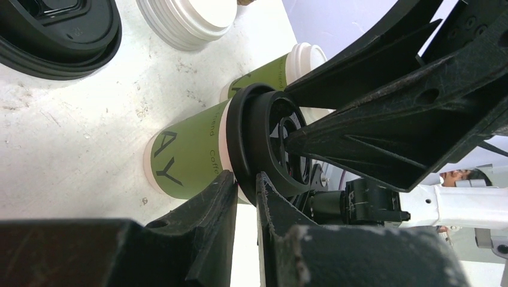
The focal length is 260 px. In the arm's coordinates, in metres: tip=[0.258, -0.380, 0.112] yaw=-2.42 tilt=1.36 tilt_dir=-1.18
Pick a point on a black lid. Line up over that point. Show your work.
Black lid: at (60, 34)
Where the gripper would land: (192, 182)
Offset right in the image ≈ -0.081 m
Offset up in the image ≈ 0.079 m
Image right, in the arm's axes = (cos(yaw), sin(yaw)) = (cos(-2.42), sin(-2.42)) = (-0.751, -0.661)
Image up, in the arm's axes = (-sin(yaw), cos(yaw)) = (0.661, -0.751)
Move = offset right × image right + offset up × image up = -0.081 × (-0.751, -0.661) + 0.079 × (0.661, -0.751) = (0.113, -0.006) m
Target = tip + move = (0.258, -0.380) + (0.113, -0.006) = (0.371, -0.386) m
Length of the move = √(0.113² + (-0.006)²) = 0.113 m
Lined up before the move (within 0.02 m)? 0.113 ≥ 0.02, so no
